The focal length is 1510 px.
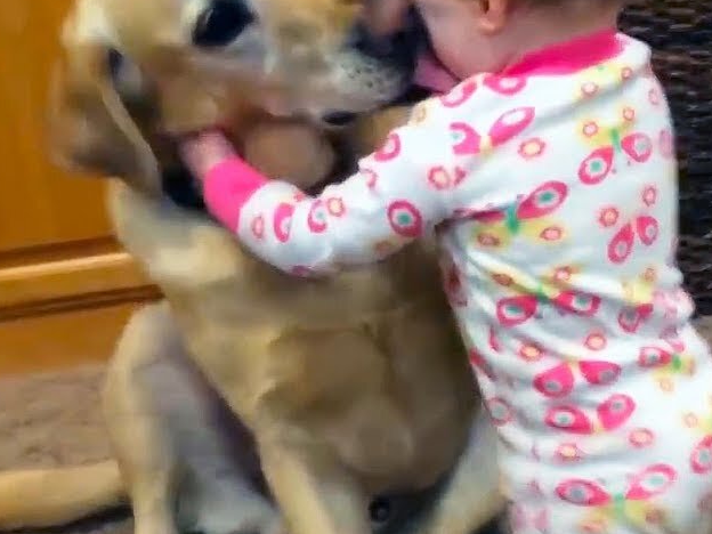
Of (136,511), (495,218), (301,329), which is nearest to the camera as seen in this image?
(495,218)

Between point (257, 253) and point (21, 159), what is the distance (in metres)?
0.69

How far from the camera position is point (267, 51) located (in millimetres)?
1081

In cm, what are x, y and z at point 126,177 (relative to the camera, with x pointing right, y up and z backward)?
(-17, 7, -115)

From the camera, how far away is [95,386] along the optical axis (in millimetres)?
1746

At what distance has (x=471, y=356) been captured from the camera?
1.07 m

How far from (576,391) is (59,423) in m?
0.83

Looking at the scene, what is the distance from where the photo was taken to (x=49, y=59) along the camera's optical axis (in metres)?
1.66

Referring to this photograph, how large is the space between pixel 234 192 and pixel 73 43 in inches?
7.0

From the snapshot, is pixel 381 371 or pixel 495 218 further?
pixel 381 371

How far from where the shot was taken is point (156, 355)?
4.42ft

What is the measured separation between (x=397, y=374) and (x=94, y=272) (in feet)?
2.28

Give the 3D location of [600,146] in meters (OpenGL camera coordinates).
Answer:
(0.15, 0.08, -0.95)

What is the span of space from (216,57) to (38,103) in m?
0.63

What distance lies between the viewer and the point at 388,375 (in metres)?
1.17

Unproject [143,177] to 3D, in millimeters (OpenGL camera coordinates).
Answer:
(-162, 68, -1152)

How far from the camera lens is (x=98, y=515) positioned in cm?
146

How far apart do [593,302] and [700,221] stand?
0.86 m

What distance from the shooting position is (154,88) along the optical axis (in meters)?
1.13

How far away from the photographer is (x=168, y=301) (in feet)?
4.19

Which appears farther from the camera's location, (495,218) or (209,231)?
(209,231)

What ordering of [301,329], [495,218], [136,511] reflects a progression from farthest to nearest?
[136,511] → [301,329] → [495,218]

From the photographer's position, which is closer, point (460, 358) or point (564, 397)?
point (564, 397)
